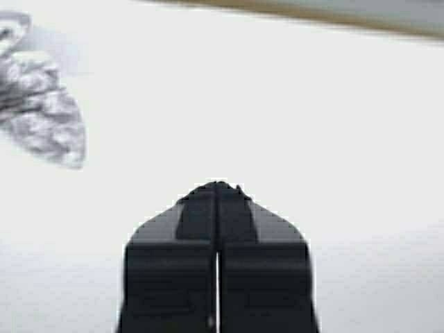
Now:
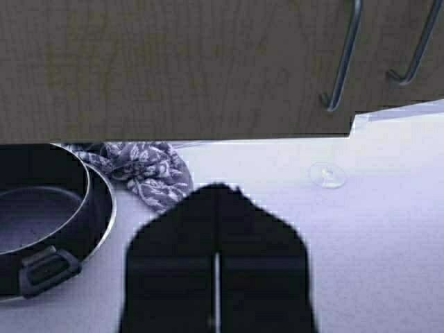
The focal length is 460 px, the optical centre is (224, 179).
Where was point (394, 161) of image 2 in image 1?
[330, 131]
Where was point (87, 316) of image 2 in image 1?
out of view
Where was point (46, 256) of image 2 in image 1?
out of view
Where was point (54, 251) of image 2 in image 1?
out of view
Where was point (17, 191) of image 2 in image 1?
out of view
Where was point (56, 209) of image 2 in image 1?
out of view
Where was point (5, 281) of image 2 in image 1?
out of view
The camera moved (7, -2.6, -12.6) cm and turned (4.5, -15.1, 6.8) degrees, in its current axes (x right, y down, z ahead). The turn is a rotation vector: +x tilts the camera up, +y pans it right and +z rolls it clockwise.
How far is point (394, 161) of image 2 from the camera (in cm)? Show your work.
Same point in image 1: (330, 131)
Lens distortion: small
With the camera's turn undone = (330, 131) rotated by (-4.5, 15.1, -6.8) degrees = (463, 143)
Shift in x = 463 − 394 = 69 px
Pixels from centre = 463 − 224 = 239 px
Depth = (focal length × move right − pixels from centre × move ahead) ÷ shift = (460 × 7 − 239 × (-12.6)) ÷ 69 = (3220 − (-3011.4)) ÷ 69 = 6231.4 ÷ 69 = 90.3 cm
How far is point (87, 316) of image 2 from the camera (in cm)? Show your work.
Same point in image 1: out of view, so can't triangulate
Estimated depth ≈ 62.7 cm
